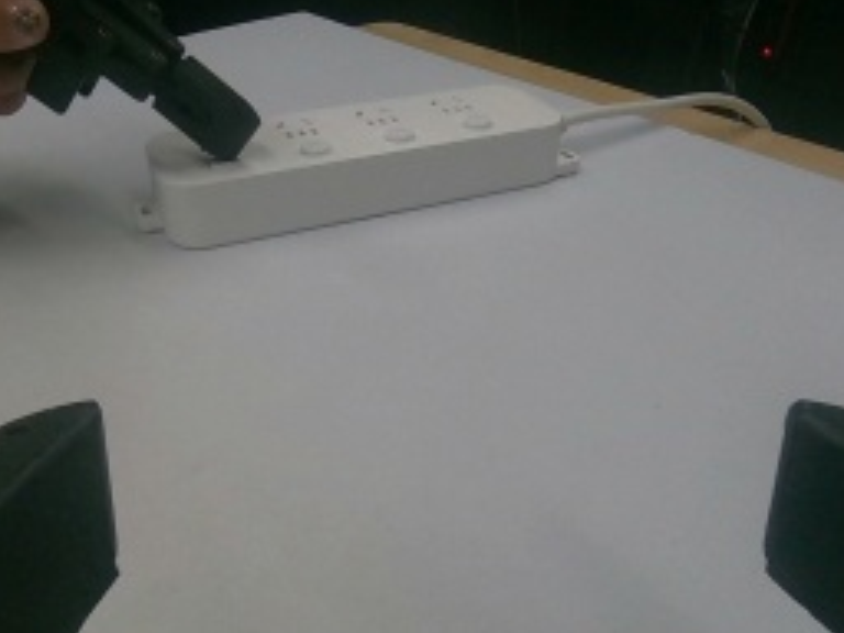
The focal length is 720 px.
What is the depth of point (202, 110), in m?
0.297
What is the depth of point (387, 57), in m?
0.558
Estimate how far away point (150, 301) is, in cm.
28.8
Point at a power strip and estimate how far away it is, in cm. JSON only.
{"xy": [341, 163], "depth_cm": 32.2}
